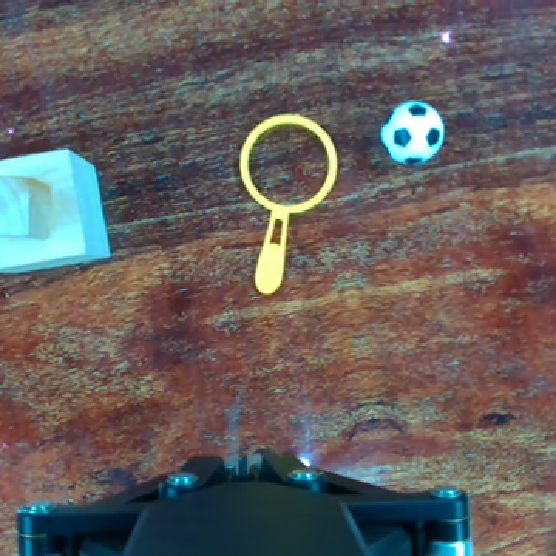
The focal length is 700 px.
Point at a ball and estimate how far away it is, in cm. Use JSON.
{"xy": [413, 132], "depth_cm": 38.7}
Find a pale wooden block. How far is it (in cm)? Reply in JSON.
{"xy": [34, 212], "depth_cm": 34.8}
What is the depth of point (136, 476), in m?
0.427
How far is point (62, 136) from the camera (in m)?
0.427
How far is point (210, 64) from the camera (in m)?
0.423
